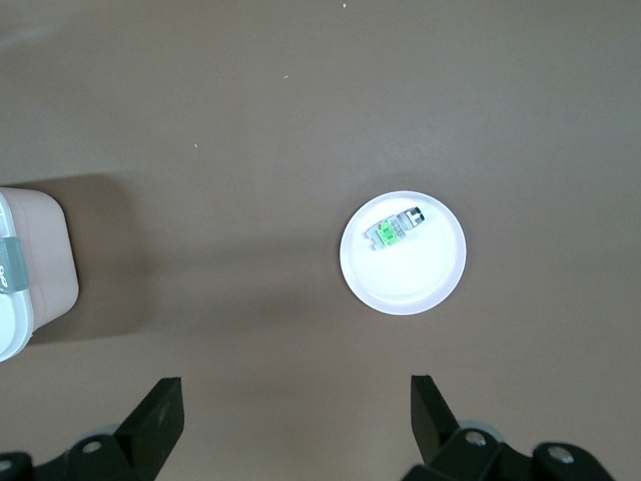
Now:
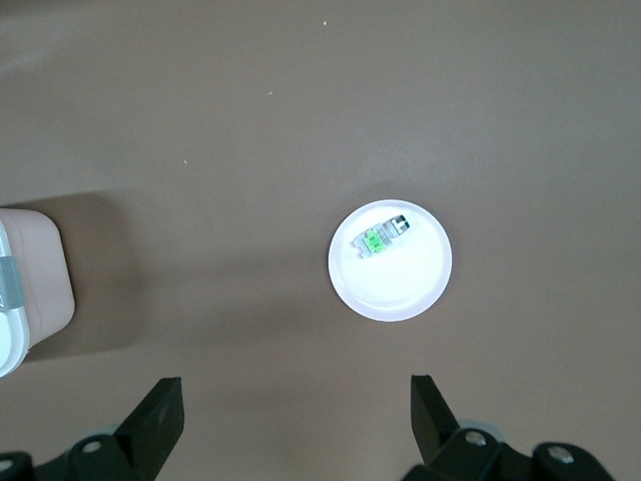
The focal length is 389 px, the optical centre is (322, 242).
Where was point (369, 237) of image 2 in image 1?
[382, 229]
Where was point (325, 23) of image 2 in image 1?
[344, 5]
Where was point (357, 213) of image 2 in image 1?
[371, 204]
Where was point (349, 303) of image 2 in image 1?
[359, 295]
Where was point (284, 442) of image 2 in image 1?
[289, 433]
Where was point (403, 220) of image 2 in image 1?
[418, 213]
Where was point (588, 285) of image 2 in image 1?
[603, 284]
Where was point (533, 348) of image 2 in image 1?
[544, 346]
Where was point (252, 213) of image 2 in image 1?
[263, 201]
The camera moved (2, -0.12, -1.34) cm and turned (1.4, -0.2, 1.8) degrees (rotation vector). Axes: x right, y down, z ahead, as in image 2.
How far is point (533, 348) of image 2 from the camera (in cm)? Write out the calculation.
Match in image 1: (544, 346)
Lens distortion: small
With the camera's turn undone = (544, 346) rotated by (-1.4, 0.2, -1.8) degrees = (551, 349)
Parallax in x = 551 - 533 = 18 px
Pixels from centre = 551 - 322 = 229 px
Depth = (focal length × move right - pixels from centre × move ahead) / parallax = (389 × 2 - 229 × (-1.34)) / 18 = (778 - (-306.86)) / 18 = 1084.86 / 18 = 60.3 cm
